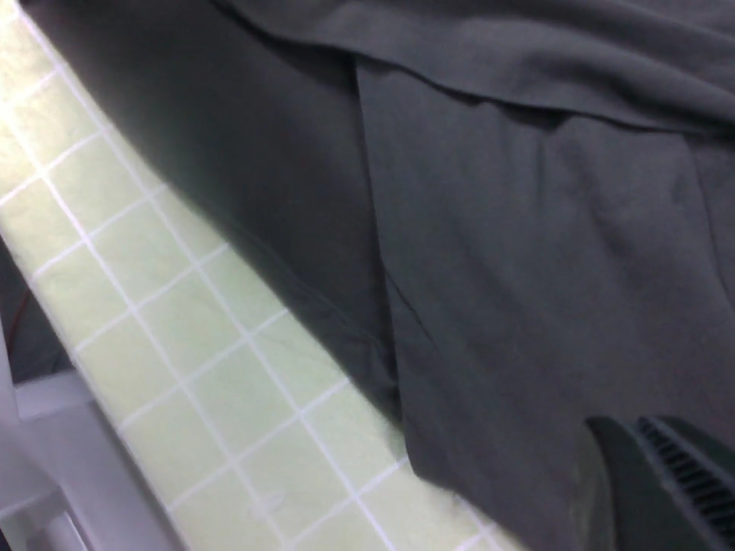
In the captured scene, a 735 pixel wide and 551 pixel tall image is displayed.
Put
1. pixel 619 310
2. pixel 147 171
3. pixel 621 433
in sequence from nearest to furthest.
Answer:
pixel 621 433
pixel 619 310
pixel 147 171

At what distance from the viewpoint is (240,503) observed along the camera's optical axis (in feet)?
1.108

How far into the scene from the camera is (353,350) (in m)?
0.346

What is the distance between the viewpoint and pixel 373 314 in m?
0.349

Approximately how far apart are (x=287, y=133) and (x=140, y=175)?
0.272 ft

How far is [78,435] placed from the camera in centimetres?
56.8

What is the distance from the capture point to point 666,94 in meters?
0.357

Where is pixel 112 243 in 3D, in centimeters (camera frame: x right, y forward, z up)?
(-13.6, 37.3, 1.7)

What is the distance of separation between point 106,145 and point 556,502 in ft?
0.978

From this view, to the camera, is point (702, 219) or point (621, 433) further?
point (702, 219)

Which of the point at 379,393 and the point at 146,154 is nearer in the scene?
the point at 379,393

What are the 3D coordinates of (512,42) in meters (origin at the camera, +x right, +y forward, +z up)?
(0.078, 0.376, 0.125)

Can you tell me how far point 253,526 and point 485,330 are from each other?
0.147 meters

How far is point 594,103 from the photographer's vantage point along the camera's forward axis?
1.189ft

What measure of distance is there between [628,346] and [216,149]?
0.236 meters

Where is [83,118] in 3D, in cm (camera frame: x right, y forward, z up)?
(-15.7, 39.1, 8.7)

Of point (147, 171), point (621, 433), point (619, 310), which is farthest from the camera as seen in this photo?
point (147, 171)

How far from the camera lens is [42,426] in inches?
22.44

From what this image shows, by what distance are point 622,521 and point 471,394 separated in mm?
254

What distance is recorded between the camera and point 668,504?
0.086m

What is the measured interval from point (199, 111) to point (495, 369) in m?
0.211

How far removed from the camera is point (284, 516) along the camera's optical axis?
335 mm

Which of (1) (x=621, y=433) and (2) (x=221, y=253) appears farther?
(2) (x=221, y=253)
